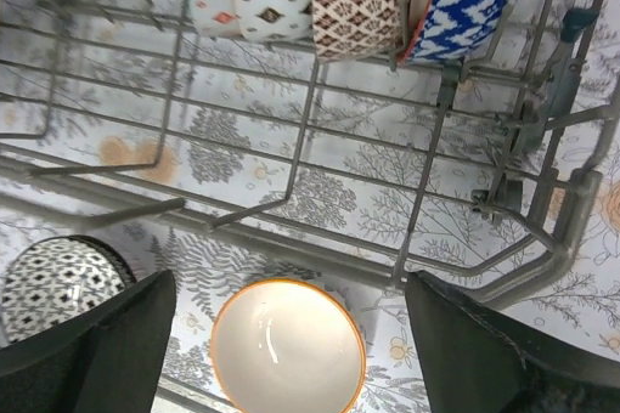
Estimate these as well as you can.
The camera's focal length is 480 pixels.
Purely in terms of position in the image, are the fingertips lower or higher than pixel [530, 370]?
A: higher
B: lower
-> A: higher
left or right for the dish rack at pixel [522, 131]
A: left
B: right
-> B: right
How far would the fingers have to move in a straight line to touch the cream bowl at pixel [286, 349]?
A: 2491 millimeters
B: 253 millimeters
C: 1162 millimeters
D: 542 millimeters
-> B: 253 millimeters
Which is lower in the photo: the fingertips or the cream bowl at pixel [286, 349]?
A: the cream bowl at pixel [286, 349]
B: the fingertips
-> A: the cream bowl at pixel [286, 349]
